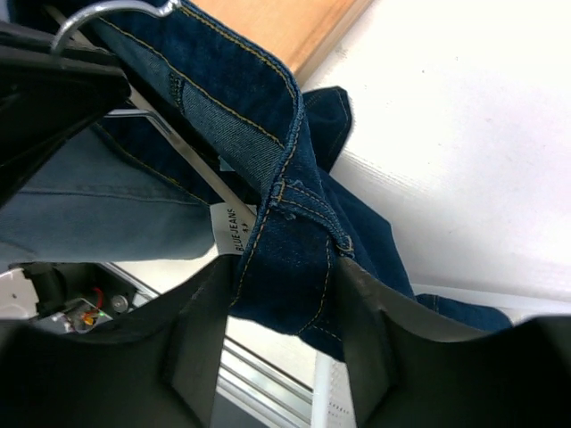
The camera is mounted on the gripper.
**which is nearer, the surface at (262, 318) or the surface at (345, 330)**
the surface at (345, 330)

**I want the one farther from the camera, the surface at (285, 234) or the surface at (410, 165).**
the surface at (410, 165)

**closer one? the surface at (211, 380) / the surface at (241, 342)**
the surface at (211, 380)

